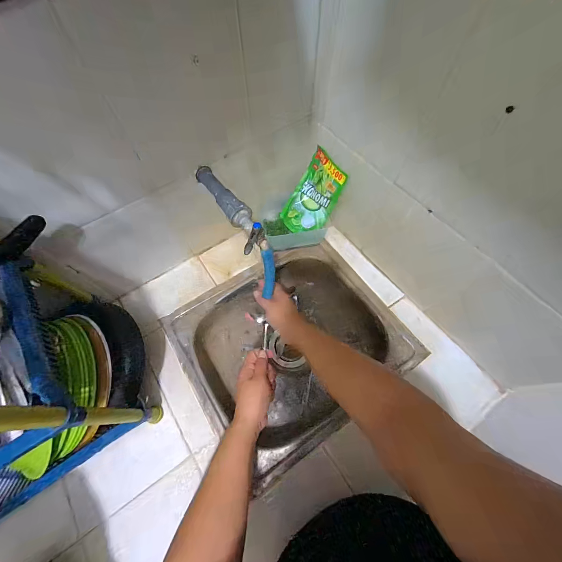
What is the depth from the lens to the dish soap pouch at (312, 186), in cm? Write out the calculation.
Edges: (330, 158), (289, 232)
Physical size across the line of sight ≈ 19.2 cm
Size in pixels = √((330 - 289)² + (232 - 158)²) = 85 px
Focal length ≈ 270 px
Distance = focal length · physical size / size in pixels = 270 · 19.2 / 85 = 61.0 cm
